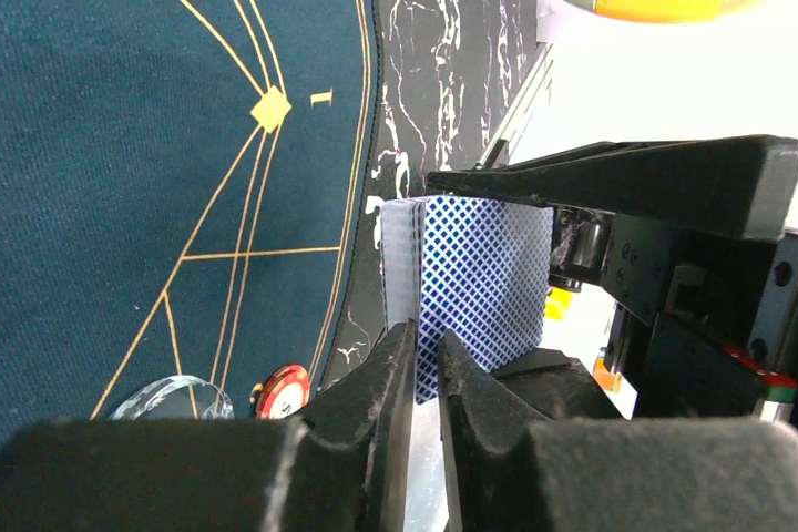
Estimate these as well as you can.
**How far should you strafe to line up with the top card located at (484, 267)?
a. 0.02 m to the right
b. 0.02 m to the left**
a. 0.02 m to the right

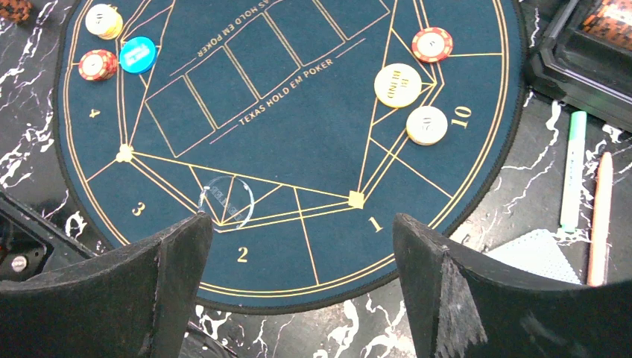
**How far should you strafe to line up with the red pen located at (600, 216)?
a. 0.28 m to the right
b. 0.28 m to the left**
a. 0.28 m to the right

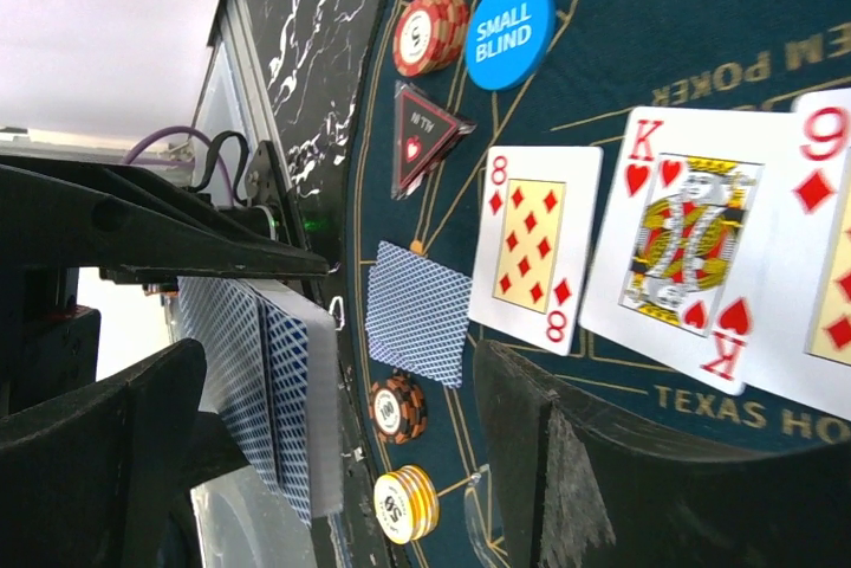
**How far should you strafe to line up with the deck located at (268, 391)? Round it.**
0.02 m to the left.

